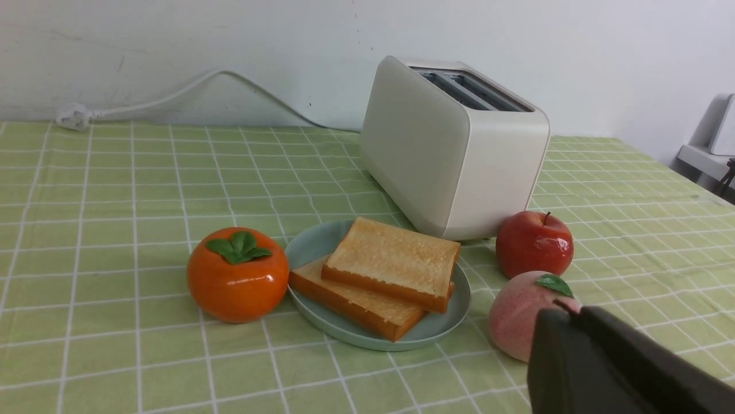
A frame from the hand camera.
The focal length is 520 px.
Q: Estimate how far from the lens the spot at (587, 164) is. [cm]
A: ~98.6 centimetres.
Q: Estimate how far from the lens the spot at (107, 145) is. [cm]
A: ~65.1 centimetres.
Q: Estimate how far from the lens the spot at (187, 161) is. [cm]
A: ~65.7 centimetres.
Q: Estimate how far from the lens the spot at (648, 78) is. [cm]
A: ~107.8 centimetres.
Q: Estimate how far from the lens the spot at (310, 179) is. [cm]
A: ~68.4 centimetres.
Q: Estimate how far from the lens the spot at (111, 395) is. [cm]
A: ~34.9 centimetres.
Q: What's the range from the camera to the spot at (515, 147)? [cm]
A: ~53.7 centimetres.
